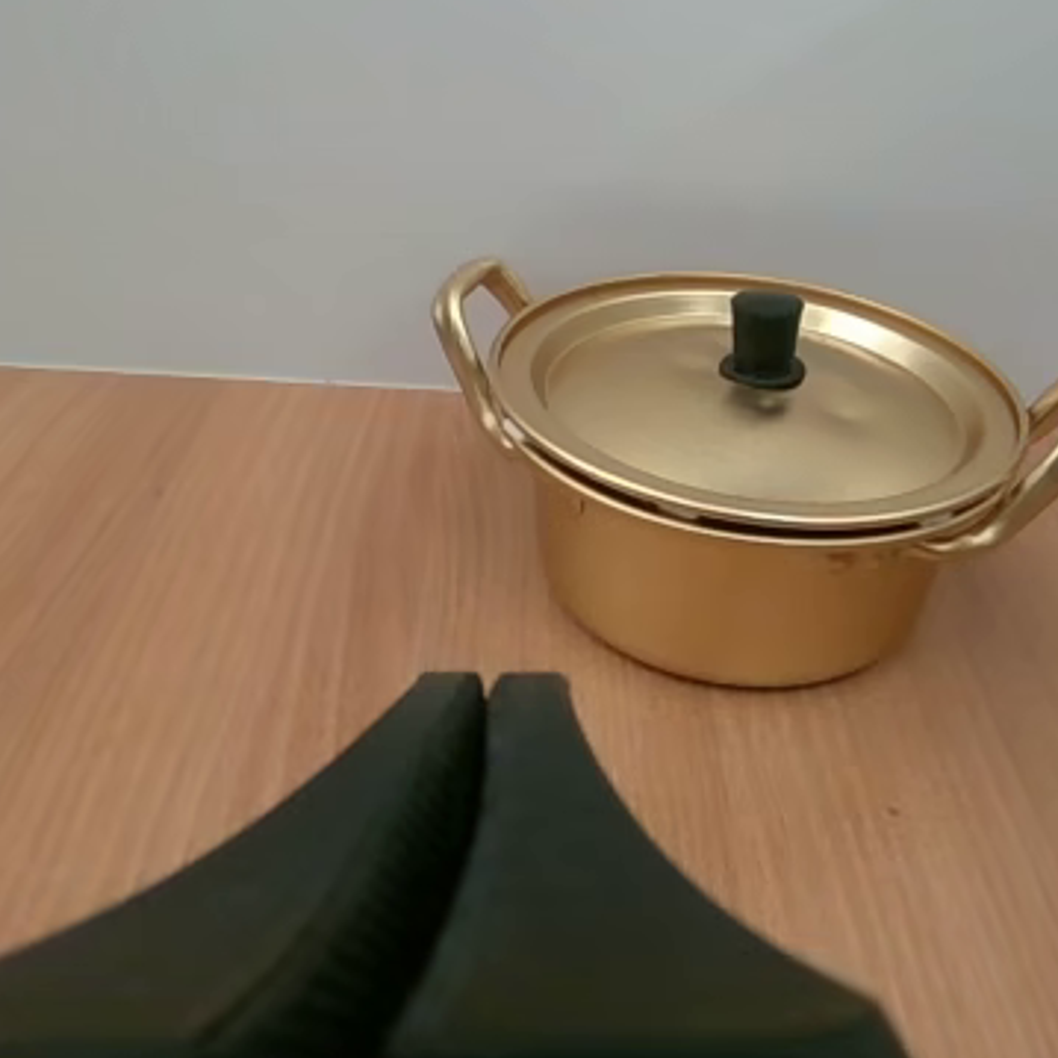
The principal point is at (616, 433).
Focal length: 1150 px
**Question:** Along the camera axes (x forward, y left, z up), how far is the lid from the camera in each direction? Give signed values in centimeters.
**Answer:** (34.6, -3.4, 1.0)

